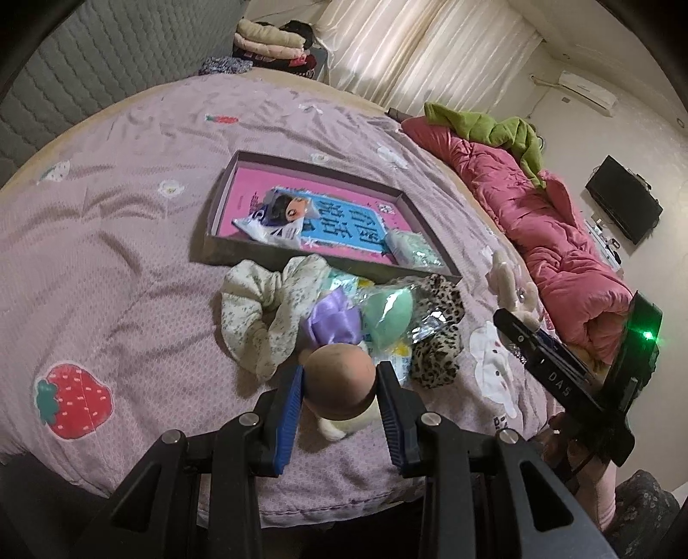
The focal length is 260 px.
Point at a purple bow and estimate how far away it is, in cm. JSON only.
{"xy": [330, 323], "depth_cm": 16.9}
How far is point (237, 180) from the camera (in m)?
0.321
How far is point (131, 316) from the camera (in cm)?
15.9
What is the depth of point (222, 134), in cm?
38.3
